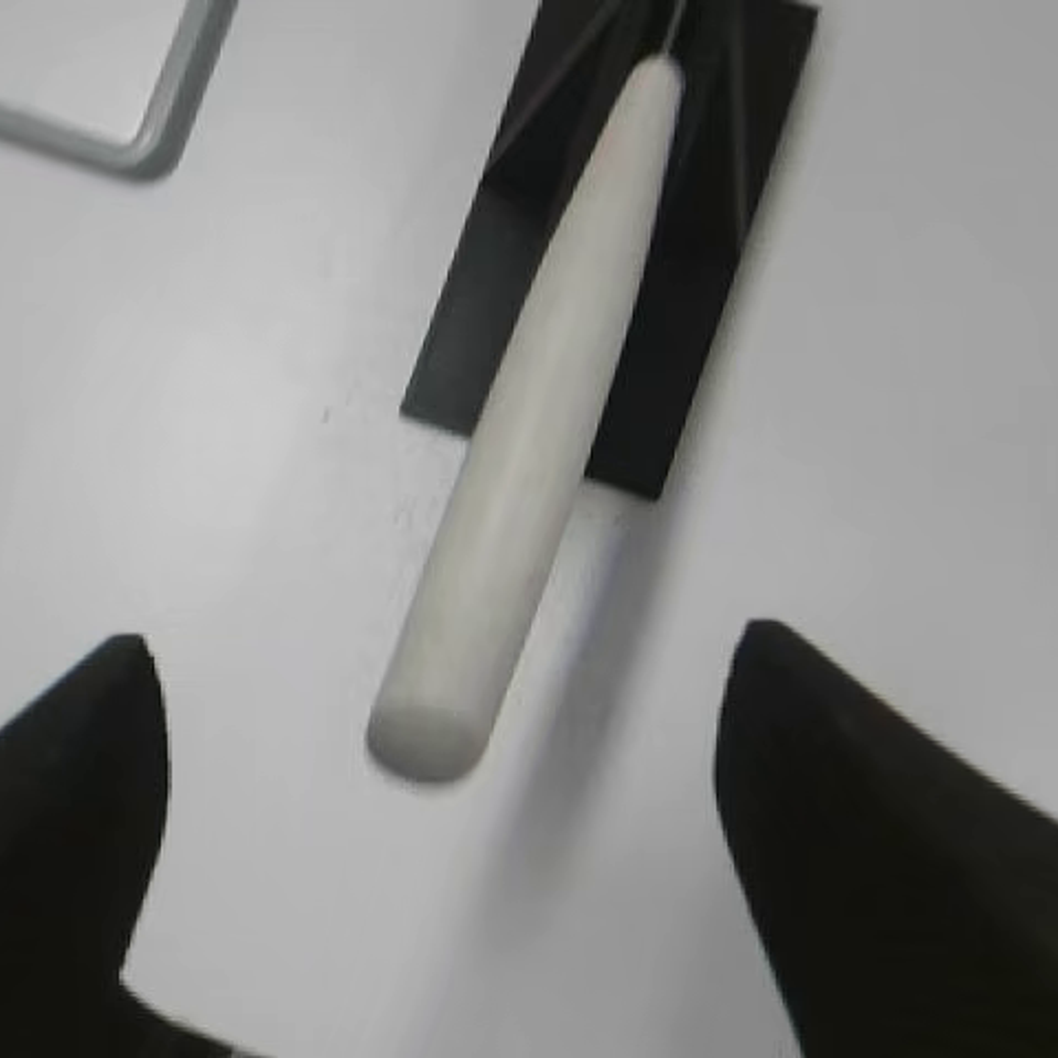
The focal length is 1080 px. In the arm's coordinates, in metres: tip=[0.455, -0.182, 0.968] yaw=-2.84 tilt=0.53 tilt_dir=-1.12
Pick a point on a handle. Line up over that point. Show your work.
Handle: pixel (525, 463)
Going straight down, the gripper lands at: (465, 686)
Offset right in the image ≈ 0.009 m
Offset up in the image ≈ 0.033 m
Image right, in the arm's axes = (cos(yaw), sin(yaw)) = (cos(-2.84), sin(-2.84)) = (-0.955, -0.297)
Image up, in the arm's axes = (-sin(yaw), cos(yaw)) = (0.297, -0.955)
Move = offset right × image right + offset up × image up = 0.009 × (-0.955, -0.297) + 0.033 × (0.297, -0.955) = (0.001, -0.034) m
New position = tip + move = (0.455, -0.182) + (0.001, -0.034) = (0.456, -0.216) m
Distance to move = √(0.001² + (-0.034)²) = 0.034 m
Already lined up (within 0.02 m)? 0.034 ≥ 0.02, so no
